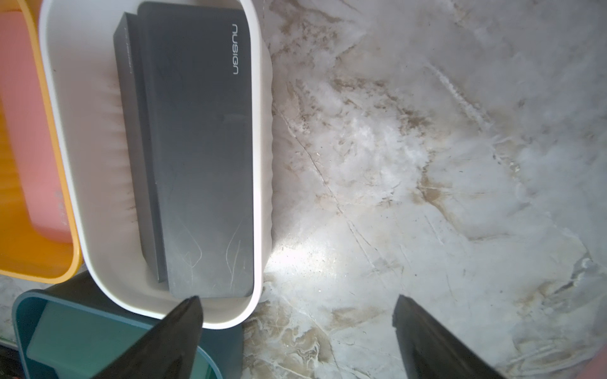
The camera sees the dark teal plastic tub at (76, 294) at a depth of 21.0 centimeters.
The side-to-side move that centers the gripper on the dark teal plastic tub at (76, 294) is 22.1 centimeters left.
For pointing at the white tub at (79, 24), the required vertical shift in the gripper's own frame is up.
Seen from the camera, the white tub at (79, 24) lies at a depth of 15.8 centimeters.
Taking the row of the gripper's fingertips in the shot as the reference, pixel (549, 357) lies below it.
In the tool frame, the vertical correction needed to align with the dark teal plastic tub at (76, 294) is 9.3 centimeters down.
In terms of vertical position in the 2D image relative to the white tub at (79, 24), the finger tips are further down.
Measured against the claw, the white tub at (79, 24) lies left.
